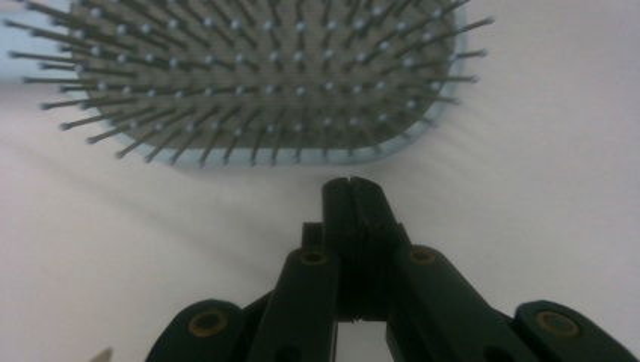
- Distance of pixel (575, 20) from the lens? A rough figure will do. Tell me briefly.
- About 12cm from the camera.
- I'm trying to figure out if pixel (251, 157) or pixel (479, 302) is closer to the camera. Which? Tell me briefly.
- Should be pixel (479, 302).
- which one is more distant pixel (195, 121) or pixel (196, 168)
Answer in a sentence.
- Pixel (196, 168) is further away.
